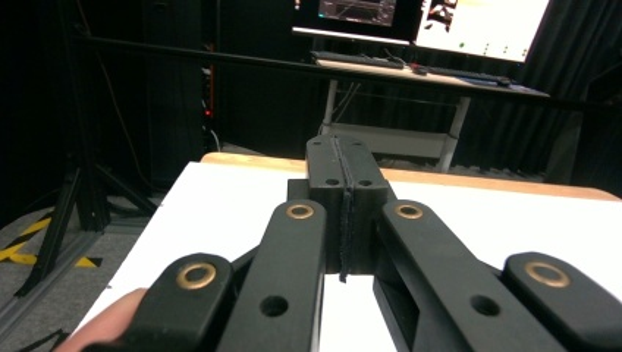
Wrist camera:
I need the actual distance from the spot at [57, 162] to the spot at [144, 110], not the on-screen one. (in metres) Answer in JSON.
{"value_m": 0.51}
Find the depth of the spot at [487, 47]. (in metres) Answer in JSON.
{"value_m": 1.71}
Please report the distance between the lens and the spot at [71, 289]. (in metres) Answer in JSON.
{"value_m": 1.06}
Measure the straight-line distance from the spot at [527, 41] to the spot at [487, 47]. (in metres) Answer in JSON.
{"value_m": 0.21}
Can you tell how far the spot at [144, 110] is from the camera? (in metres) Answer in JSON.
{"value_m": 1.30}
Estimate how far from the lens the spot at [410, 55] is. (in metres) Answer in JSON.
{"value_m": 2.03}
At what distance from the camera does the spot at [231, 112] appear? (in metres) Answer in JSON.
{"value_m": 2.15}
